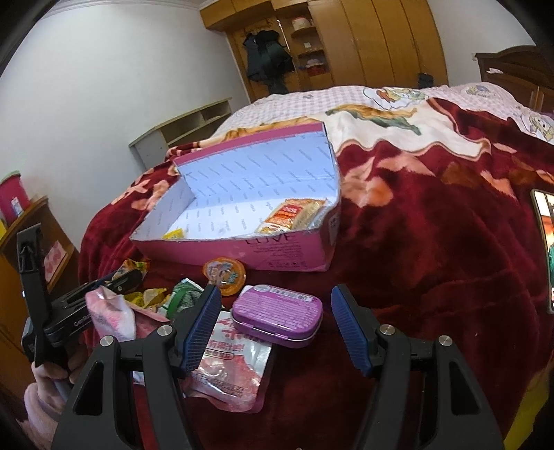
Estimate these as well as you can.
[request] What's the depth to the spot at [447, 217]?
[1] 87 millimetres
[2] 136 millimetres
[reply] 2
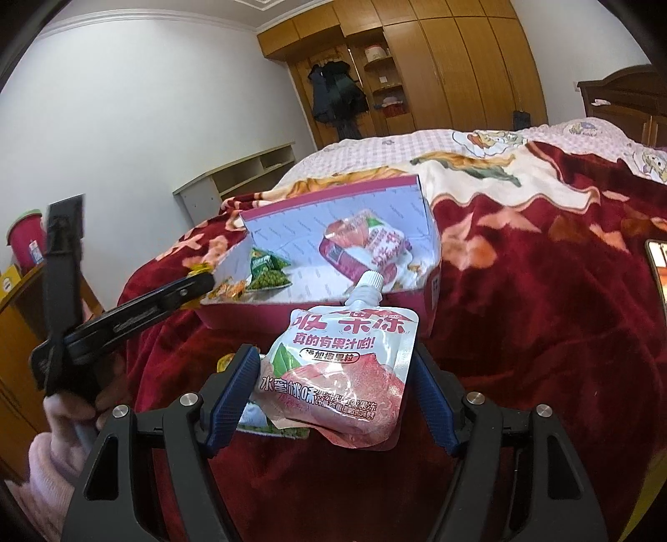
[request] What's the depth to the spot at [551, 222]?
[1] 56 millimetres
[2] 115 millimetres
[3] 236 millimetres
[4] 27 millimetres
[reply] 3
